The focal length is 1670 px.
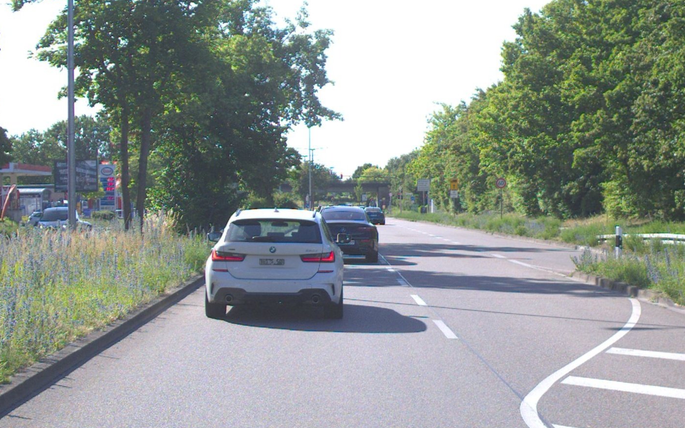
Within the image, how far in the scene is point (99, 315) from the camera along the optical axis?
18.6 meters

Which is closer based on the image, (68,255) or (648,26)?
(68,255)

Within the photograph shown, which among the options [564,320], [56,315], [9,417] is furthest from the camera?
[564,320]

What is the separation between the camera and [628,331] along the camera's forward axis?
20095mm

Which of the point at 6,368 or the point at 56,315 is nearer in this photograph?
the point at 6,368

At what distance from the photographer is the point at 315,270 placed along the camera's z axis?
68.0 ft

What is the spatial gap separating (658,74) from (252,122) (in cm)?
1598

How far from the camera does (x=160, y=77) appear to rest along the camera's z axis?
140 ft

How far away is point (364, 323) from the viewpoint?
2133 cm

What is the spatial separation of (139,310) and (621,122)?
52.1m

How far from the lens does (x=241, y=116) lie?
5620 cm

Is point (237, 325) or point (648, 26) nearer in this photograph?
point (237, 325)

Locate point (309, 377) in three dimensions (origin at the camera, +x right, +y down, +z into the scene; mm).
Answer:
(-292, 1422, 14642)

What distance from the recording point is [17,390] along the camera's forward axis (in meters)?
12.5

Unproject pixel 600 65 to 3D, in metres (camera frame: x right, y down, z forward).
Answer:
(11.69, -6.70, 75.79)

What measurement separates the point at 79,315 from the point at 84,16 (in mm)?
25852

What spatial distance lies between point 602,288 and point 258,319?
10123 millimetres

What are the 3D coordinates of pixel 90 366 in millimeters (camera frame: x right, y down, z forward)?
(-2305, 1385, 15333)

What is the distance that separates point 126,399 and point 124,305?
7727mm

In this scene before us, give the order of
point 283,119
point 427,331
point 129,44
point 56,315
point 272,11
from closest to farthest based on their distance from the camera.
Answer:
point 56,315 → point 427,331 → point 129,44 → point 283,119 → point 272,11

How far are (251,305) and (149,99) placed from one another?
77.3 ft

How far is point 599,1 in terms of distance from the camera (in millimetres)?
77956

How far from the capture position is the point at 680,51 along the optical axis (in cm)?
5917
